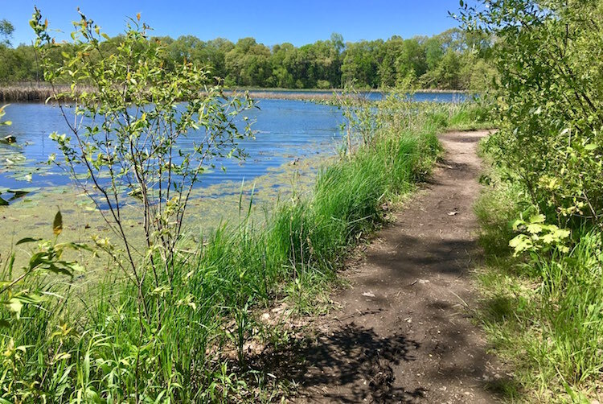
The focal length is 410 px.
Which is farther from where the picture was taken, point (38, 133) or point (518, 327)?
point (38, 133)

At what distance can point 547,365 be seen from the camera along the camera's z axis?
89.8 inches

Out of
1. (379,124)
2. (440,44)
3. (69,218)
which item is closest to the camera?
(69,218)

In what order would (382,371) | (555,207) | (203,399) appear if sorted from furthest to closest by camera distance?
(555,207) > (382,371) > (203,399)

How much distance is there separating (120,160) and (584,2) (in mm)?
3257

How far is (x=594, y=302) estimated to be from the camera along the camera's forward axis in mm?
2455

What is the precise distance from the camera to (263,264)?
340cm

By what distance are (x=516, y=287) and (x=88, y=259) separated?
3.99 m

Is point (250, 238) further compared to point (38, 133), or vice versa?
point (38, 133)

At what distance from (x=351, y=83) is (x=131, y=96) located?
233 inches

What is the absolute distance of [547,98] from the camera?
9.99ft

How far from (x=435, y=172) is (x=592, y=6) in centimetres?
501

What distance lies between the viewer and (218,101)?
2.64 m

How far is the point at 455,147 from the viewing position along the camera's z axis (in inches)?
455

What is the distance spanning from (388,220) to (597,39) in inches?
112

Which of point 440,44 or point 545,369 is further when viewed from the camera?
point 440,44

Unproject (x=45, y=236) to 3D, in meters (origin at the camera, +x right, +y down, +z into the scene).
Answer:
(-3.40, 0.45, 5.47)

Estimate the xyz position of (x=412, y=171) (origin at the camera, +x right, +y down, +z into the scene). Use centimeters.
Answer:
(198, -54, 734)

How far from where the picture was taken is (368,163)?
6.04 meters

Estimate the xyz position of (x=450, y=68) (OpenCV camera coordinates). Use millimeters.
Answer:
(8722, -7782, 24141)

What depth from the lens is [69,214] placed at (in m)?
6.55

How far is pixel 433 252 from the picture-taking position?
4.32m

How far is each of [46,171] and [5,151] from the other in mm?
3965
